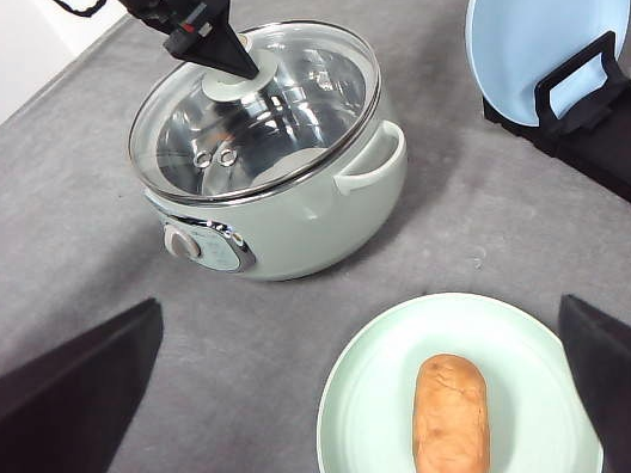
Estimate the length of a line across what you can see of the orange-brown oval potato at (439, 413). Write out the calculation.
True span ≈ 4.8 cm
Edges: (414, 413), (486, 413)
Span in pixels = 486 - 414 = 72 px
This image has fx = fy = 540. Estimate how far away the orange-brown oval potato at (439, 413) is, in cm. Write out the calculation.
Depth = focal length · true span / span in pixels = 540 · 4.8 / 72 = 36.0 cm
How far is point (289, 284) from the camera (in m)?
0.52
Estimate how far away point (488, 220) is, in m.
0.52
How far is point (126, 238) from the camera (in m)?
0.62
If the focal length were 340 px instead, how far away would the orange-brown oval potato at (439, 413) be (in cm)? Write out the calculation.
Depth = focal length · true span / span in pixels = 340 · 4.8 / 72 = 22.7 cm
